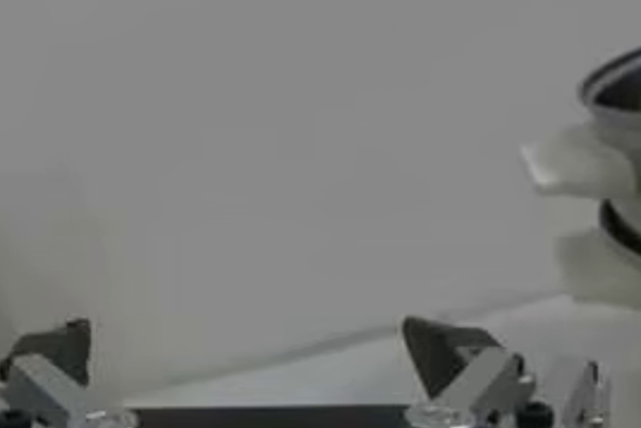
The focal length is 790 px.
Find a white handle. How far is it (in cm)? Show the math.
Pixel: (575, 166)
Edge pixels: (524, 162), (627, 162)
Span in the image = 627 - 524 = 103 px
Real span ~ 5.1 cm
Depth = focal length * real span / span in the image = 790 * 5.1 / 103 = 39.1 cm
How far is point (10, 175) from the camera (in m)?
0.737
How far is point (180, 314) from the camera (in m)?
0.737
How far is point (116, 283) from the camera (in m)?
0.740
